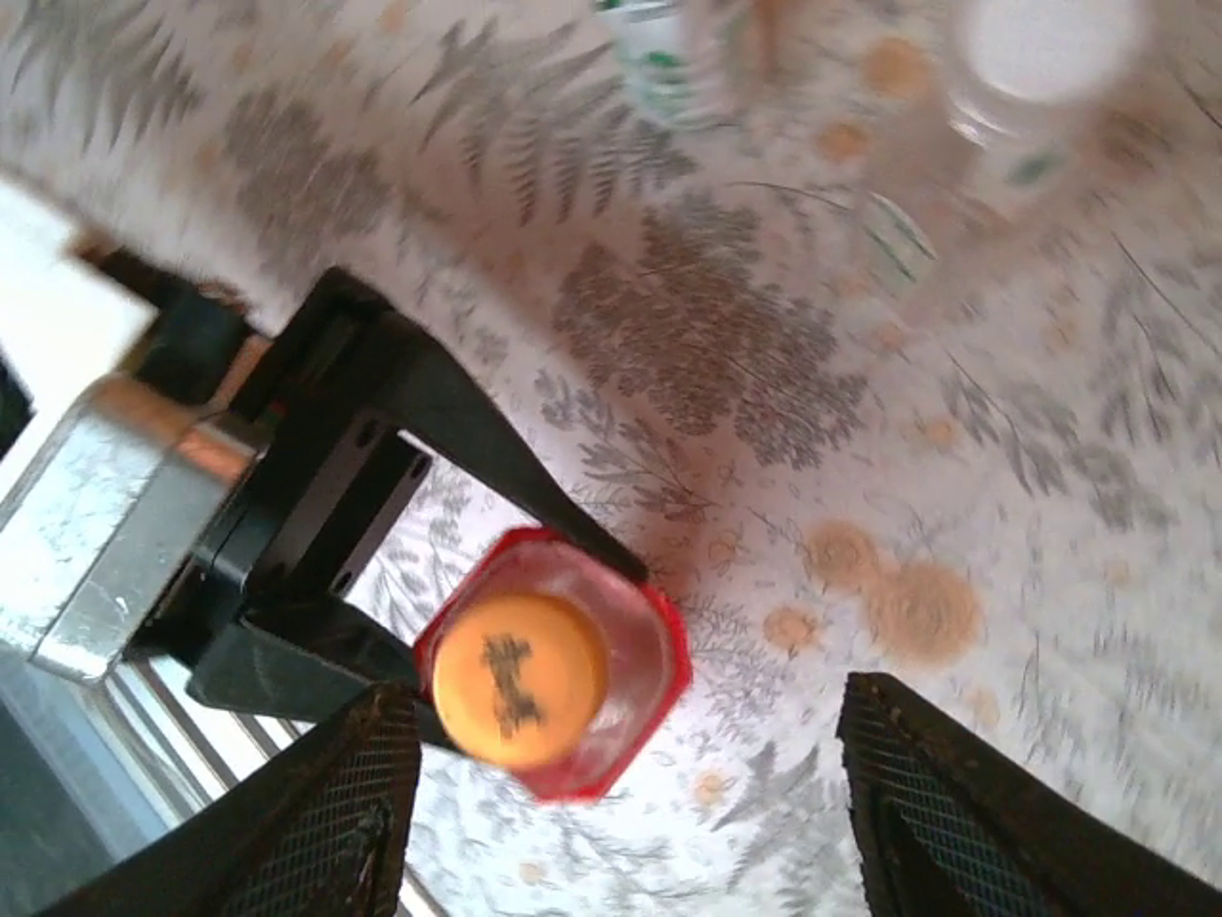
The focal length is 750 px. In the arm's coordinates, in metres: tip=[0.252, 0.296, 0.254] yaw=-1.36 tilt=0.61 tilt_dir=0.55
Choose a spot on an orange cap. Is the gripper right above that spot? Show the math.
Orange cap: pixel (520, 663)
Spot straight below the gripper: (751, 588)
Error right in the image ≈ -0.024 m
Error up in the image ≈ 0.002 m
Image right, in the arm's axes = (cos(yaw), sin(yaw)) = (cos(-1.36), sin(-1.36)) = (0.209, -0.978)
Image up, in the arm's axes = (-sin(yaw), cos(yaw)) = (0.978, 0.209)
Move = error right · image right + error up · image up = -0.024 · (0.209, -0.978) + 0.002 · (0.978, 0.209) = (-0.003, 0.024) m
Goal = tip + move = (0.252, 0.296) + (-0.003, 0.024) = (0.249, 0.320) m
Distance to move = √((-0.003)² + 0.024²) = 0.024 m
Lined up (within 0.02 m)? 0.024 ≥ 0.02, so no
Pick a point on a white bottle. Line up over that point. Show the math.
White bottle: pixel (982, 153)
Spot straight below the gripper: (751, 588)
Error right in the image ≈ 0.074 m
Error up in the image ≈ 0.122 m
Image right, in the arm's axes = (cos(yaw), sin(yaw)) = (cos(-1.36), sin(-1.36)) = (0.209, -0.978)
Image up, in the arm's axes = (-sin(yaw), cos(yaw)) = (0.978, 0.209)
Move = error right · image right + error up · image up = 0.074 · (0.209, -0.978) + 0.122 · (0.978, 0.209) = (0.135, -0.047) m
Goal = tip + move = (0.252, 0.296) + (0.135, -0.047) = (0.387, 0.249) m
Distance to move = √(0.135² + (-0.047)²) = 0.143 m
Lined up to begin with (within 0.02 m)? 0.143 ≥ 0.02, so no
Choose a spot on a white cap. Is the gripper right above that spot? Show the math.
White cap: pixel (1041, 52)
Spot straight below the gripper: (751, 588)
Error right in the image ≈ 0.080 m
Error up in the image ≈ 0.131 m
Image right, in the arm's axes = (cos(yaw), sin(yaw)) = (cos(-1.36), sin(-1.36)) = (0.209, -0.978)
Image up, in the arm's axes = (-sin(yaw), cos(yaw)) = (0.978, 0.209)
Move = error right · image right + error up · image up = 0.080 · (0.209, -0.978) + 0.131 · (0.978, 0.209) = (0.145, -0.051) m
Goal = tip + move = (0.252, 0.296) + (0.145, -0.051) = (0.397, 0.245) m
Distance to move = √(0.145² + (-0.051)²) = 0.154 m
Lined up (within 0.02 m)? 0.154 ≥ 0.02, so no
